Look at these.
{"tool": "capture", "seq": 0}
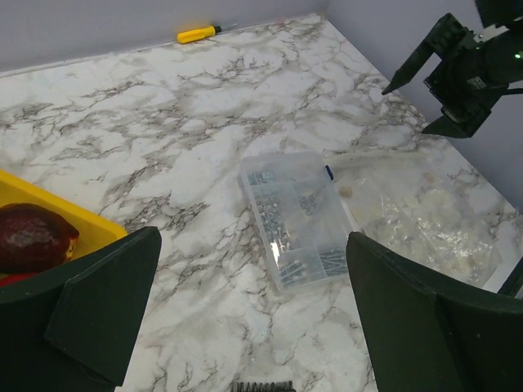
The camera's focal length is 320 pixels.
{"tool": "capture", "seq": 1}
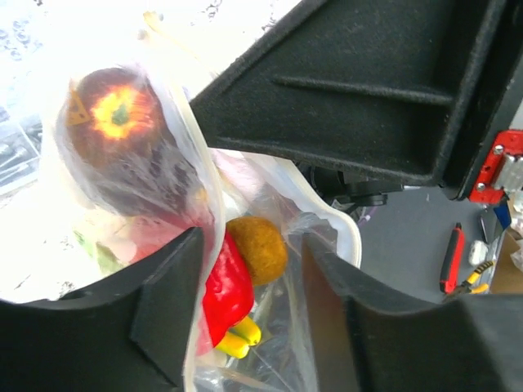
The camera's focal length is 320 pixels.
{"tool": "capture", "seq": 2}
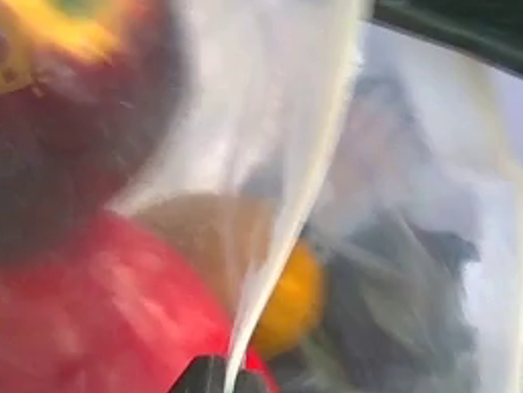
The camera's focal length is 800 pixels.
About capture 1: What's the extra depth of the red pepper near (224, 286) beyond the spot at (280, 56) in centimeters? 10.4 centimeters.
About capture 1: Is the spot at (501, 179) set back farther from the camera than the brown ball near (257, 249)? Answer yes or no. No.
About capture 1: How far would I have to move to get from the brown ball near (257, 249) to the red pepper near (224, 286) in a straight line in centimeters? 3.4 centimeters.
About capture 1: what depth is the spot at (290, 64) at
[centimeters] 9.2 centimeters.
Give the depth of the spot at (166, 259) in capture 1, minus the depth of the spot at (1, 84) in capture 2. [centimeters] -2.2 centimeters.
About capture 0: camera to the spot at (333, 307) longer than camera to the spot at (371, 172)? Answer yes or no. No.
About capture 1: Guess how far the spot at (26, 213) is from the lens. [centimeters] 30.0 centimeters.
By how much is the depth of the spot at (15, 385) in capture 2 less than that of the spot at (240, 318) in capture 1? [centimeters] 7.9 centimeters.
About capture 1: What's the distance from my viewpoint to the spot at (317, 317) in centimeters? 10.0 centimeters.
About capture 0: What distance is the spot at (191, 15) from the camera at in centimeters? 59.9 centimeters.
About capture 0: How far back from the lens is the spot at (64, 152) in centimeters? 43.8 centimeters.
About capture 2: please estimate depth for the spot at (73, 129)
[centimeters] 12.5 centimeters.
